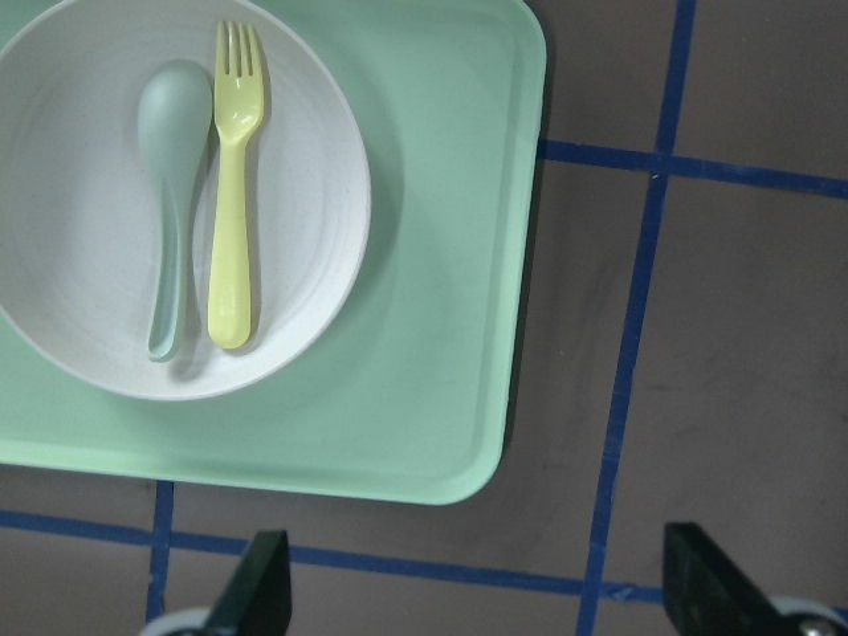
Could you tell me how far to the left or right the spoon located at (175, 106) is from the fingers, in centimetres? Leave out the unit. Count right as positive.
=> -13.4
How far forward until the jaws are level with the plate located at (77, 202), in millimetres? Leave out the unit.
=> 161
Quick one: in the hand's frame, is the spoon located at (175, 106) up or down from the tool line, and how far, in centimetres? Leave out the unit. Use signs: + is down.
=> -14.5
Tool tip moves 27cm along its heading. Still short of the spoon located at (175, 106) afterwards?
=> nope
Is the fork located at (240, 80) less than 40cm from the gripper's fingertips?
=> yep
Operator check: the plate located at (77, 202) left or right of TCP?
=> left
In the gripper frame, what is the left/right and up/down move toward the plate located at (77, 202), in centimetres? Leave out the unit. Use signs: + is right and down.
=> (-19.1, -10.1)
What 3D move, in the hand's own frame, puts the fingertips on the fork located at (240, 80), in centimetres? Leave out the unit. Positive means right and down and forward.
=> (-10.5, -16.0, 15.7)
